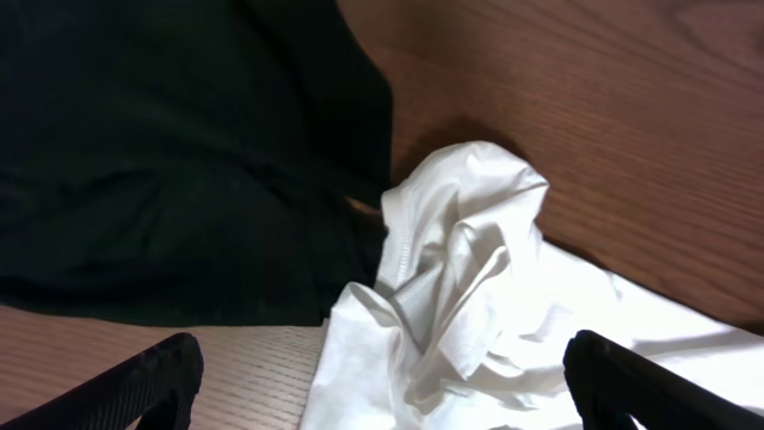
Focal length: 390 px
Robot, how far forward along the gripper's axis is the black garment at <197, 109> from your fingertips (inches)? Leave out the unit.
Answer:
7
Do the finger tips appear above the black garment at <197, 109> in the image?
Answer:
no
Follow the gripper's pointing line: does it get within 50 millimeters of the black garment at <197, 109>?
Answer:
no
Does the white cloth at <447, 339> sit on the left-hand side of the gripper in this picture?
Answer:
no
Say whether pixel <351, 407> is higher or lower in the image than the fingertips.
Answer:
lower
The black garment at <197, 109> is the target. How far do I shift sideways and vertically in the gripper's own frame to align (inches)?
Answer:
left: 5, then up: 1
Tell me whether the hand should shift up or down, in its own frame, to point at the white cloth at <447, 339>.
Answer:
down
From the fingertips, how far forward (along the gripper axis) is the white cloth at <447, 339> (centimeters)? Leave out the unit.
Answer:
13
